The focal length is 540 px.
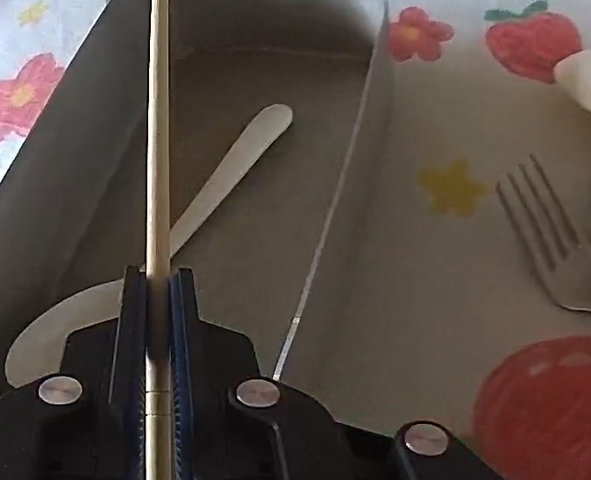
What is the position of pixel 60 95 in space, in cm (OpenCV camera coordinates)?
(-9.2, -5.6, 19.3)

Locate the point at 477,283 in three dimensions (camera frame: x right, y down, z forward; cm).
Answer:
(6.6, 1.7, 18.7)

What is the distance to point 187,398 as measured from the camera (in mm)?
83

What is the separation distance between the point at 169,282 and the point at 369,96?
0.291ft

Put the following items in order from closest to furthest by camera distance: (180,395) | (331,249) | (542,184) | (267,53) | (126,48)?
(180,395), (331,249), (542,184), (126,48), (267,53)

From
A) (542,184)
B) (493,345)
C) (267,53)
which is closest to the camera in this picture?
(493,345)

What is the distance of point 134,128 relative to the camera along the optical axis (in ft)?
0.796

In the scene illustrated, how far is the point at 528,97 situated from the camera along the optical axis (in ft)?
0.701

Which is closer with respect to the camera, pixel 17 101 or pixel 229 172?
pixel 229 172

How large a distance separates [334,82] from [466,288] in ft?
0.350

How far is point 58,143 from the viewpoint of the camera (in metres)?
0.198

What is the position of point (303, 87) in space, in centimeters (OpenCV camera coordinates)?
(0.5, -6.7, 23.4)

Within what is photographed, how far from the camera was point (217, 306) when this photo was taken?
0.200 meters

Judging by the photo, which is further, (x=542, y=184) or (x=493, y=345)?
(x=542, y=184)

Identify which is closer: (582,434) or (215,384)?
(215,384)

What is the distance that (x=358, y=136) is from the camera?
159 mm

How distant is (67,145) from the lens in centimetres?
20.4

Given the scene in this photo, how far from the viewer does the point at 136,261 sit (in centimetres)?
21.4

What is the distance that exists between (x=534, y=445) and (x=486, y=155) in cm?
11.1

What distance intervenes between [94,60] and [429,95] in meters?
0.145

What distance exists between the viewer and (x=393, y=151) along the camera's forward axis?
0.708ft

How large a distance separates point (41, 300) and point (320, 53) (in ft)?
0.539

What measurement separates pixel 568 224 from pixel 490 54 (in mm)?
87
